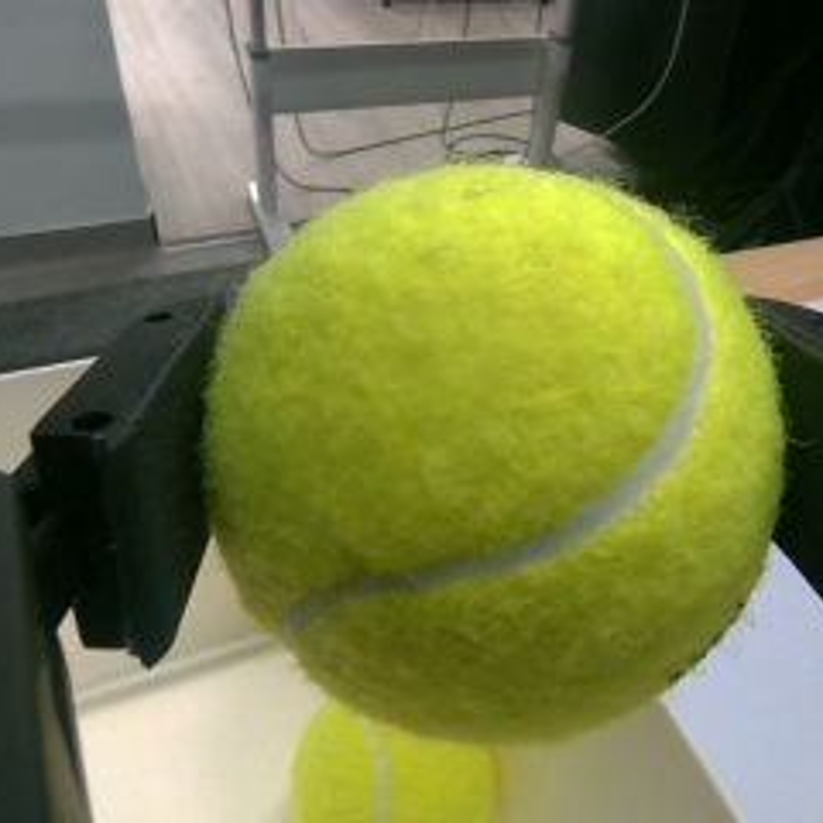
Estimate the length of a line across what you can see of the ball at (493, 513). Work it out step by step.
Physical span ~ 5.3 cm
Endpoints: (493, 162), (493, 742)
Span in pixels = 742 - 162 = 580 px
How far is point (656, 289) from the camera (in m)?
0.060
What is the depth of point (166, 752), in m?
0.279
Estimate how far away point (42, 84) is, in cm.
144.6
